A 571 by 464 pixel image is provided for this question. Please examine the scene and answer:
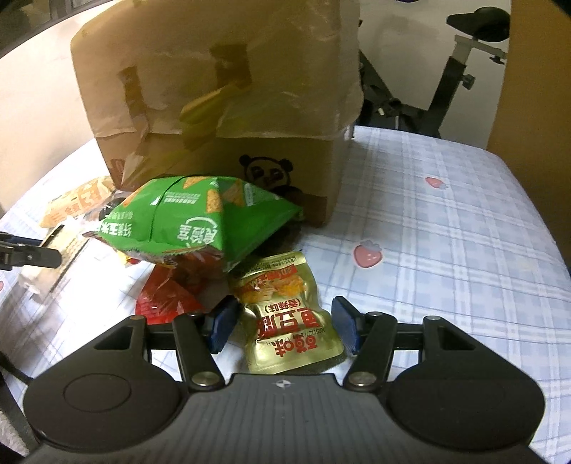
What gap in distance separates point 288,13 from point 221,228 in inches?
5.51

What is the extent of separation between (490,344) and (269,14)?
10.89 inches

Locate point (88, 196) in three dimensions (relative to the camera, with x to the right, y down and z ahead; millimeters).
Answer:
(-258, -56, 287)

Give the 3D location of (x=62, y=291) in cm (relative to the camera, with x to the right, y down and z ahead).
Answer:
(-22.8, 5.5, 20.6)

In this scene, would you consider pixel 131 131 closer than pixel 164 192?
No

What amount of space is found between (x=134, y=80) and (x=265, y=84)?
134mm

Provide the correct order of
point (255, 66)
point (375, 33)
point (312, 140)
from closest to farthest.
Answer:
1. point (255, 66)
2. point (312, 140)
3. point (375, 33)

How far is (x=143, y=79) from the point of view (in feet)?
0.607

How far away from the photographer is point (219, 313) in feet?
0.367

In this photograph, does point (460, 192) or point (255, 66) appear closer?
point (255, 66)

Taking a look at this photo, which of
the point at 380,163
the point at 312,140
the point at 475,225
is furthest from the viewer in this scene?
the point at 380,163

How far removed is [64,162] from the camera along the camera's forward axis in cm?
47.0

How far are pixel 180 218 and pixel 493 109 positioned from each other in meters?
1.136

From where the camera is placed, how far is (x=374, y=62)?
1.086 meters

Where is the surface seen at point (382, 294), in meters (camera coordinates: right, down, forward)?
(0.077, 0.042, 0.190)

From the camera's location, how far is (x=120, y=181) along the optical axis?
306 millimetres

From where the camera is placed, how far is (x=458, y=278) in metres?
0.191

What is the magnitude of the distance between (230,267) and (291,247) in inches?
3.24

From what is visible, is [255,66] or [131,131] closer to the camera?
[255,66]

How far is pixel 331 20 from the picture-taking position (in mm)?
121

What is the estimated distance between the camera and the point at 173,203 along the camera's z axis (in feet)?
0.507

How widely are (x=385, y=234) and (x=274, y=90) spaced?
157mm

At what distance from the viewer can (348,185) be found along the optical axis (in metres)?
0.293
